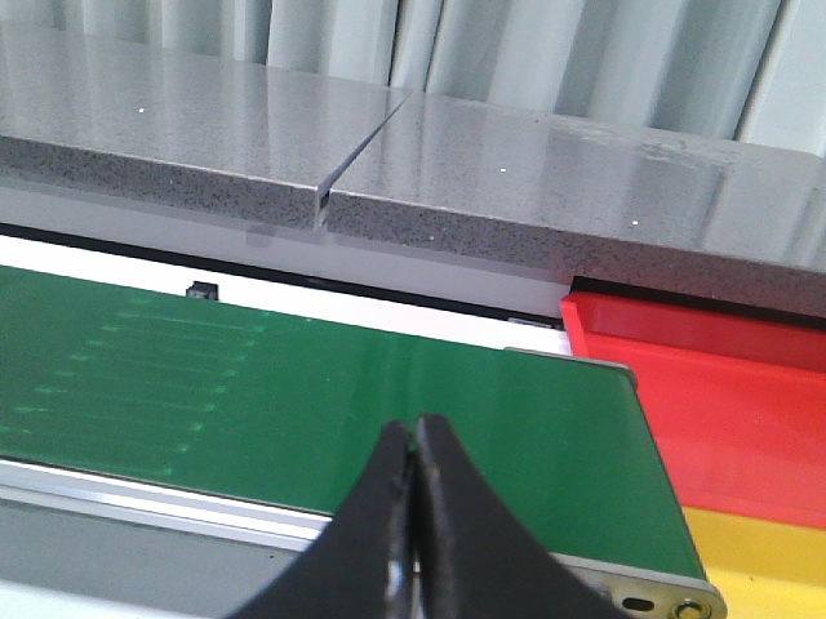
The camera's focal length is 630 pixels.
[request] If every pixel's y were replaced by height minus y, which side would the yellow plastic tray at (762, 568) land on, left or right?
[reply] right
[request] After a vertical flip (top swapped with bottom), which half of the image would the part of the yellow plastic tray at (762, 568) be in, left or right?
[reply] right
